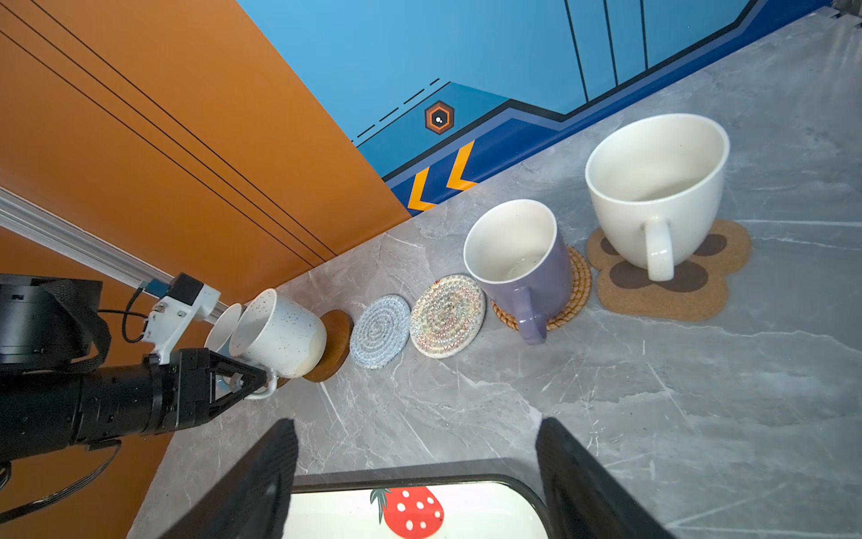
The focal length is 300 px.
Find: distance between gripper tips and the plain white cup at (657, 167). Measure in cm. Leave out the unit. 27.9
Operator question: is the brown wooden disc coaster at (336, 320) to the gripper's left in this view? Yes
Robot, how far forward along the tool axis is the tan woven coaster at (582, 283) from your fingertips in cm? Leave out the unit. 19.9
Should you shift left or right to be lined up with the lavender mug at (516, 253)? right
The tan woven coaster at (582, 283), left or right of the fingertips, and how much in cm? 16.6 right
